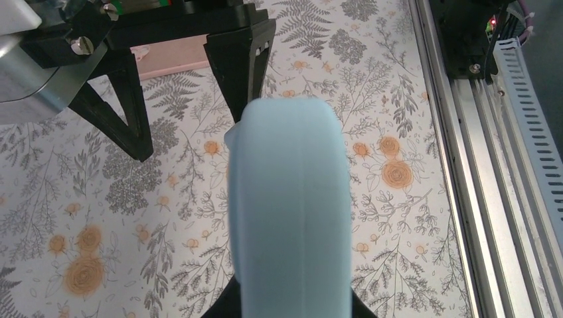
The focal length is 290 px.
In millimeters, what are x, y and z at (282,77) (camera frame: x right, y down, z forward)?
(0, -123, 438)

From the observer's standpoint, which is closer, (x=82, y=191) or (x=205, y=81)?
(x=82, y=191)

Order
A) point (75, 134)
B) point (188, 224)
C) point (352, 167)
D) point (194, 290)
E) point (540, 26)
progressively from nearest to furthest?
1. point (194, 290)
2. point (188, 224)
3. point (352, 167)
4. point (75, 134)
5. point (540, 26)

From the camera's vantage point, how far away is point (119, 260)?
0.340 m

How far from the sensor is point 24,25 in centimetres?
8.0

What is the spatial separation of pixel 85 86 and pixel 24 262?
0.316 metres

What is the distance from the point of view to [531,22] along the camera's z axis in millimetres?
451

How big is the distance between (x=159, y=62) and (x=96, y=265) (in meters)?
0.304

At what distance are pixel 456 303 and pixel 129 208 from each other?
15.85 inches

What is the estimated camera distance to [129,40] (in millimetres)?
134

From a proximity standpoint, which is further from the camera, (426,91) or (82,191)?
(426,91)

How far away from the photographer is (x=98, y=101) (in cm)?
16.9

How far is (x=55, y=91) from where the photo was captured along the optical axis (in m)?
0.094

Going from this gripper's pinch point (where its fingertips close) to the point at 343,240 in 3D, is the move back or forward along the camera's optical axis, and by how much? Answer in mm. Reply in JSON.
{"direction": "back", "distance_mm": 32}

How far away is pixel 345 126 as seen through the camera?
0.402 m

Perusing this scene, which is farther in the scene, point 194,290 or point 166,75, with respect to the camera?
point 166,75

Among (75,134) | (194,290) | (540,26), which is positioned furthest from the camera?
(540,26)

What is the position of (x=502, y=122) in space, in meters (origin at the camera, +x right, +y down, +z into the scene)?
(0.305, -0.050, 0.394)

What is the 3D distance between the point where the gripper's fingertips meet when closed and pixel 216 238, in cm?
27.3

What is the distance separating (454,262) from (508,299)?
63 millimetres

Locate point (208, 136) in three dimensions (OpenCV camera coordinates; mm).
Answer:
(-103, -30, 402)

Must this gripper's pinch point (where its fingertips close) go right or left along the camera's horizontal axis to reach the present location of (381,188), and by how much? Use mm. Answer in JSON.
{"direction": "right", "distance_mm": 125}

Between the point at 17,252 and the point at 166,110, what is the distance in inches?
9.83

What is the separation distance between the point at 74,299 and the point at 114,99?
0.891ft

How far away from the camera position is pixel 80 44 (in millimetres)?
91

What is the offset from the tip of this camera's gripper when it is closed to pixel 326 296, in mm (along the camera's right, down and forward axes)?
(7, -6, -37)

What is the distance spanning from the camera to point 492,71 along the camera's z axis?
16.50 inches
